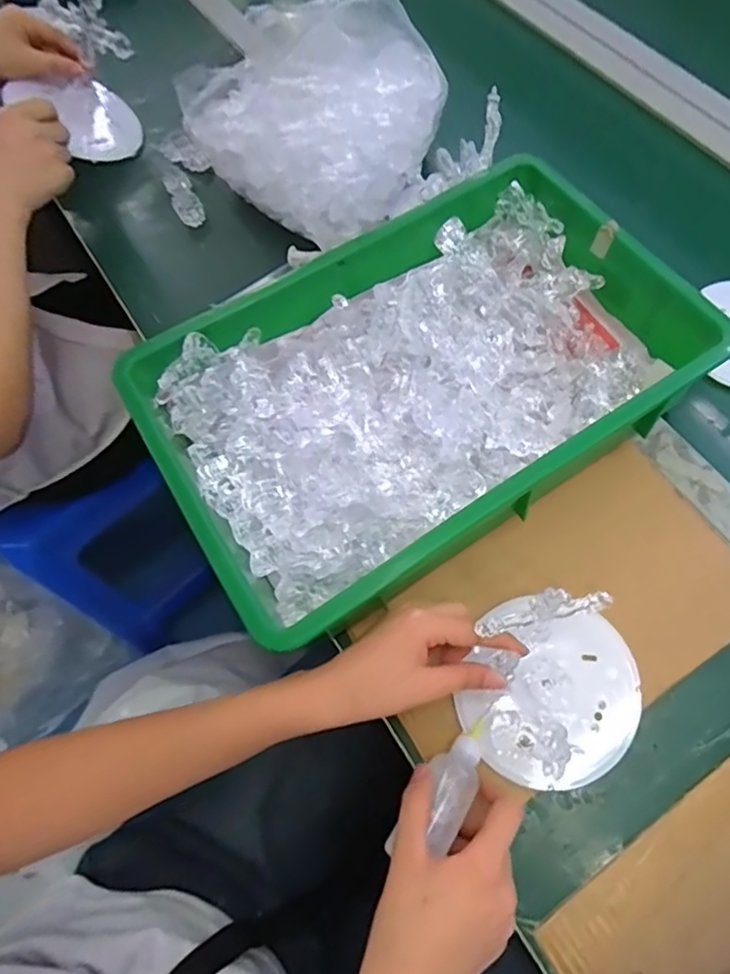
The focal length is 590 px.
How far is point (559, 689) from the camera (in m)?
0.409
